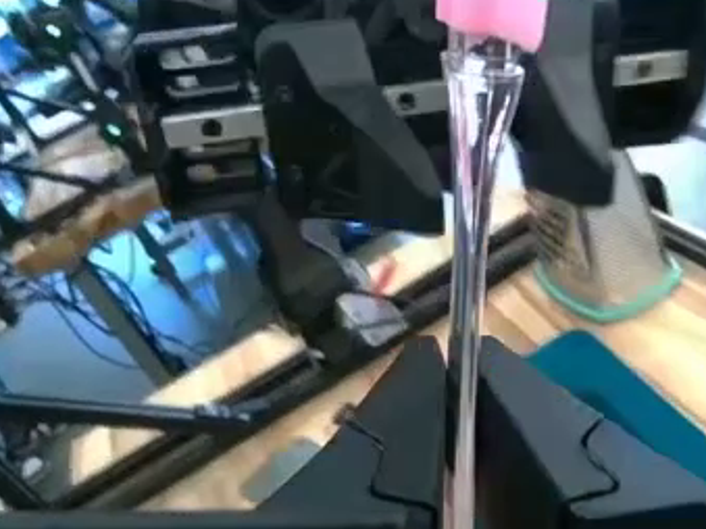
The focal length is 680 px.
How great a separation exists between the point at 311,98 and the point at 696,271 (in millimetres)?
617

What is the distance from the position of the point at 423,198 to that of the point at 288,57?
6.6 centimetres

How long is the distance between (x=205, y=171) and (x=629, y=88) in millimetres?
146

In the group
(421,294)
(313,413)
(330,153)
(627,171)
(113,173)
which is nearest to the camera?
(330,153)

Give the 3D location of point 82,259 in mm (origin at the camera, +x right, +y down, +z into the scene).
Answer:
(-658, -14, 1704)

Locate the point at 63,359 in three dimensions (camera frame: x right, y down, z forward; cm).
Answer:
(-80.1, 26.3, 194.3)

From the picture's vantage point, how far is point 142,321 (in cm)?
185.3

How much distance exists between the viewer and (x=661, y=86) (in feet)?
0.729

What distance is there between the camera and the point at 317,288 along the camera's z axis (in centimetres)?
72.8

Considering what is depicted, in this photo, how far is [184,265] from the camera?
2.935 meters

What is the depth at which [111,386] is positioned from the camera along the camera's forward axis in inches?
79.48

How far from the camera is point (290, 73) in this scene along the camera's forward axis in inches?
7.38

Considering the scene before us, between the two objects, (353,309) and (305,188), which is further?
(353,309)

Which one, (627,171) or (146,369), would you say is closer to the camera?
(627,171)

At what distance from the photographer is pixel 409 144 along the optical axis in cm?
15.7

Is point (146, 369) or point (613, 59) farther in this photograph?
point (146, 369)

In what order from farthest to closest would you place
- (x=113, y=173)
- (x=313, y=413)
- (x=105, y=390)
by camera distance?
(x=105, y=390) > (x=113, y=173) > (x=313, y=413)

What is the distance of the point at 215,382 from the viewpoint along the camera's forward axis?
34.94 inches

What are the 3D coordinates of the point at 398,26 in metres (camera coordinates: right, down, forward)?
(0.015, -0.075, 0.213)

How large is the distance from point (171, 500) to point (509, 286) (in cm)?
44.4

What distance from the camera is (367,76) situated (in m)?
0.179

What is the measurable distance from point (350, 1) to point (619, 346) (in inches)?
20.74

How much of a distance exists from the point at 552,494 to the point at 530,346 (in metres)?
0.658
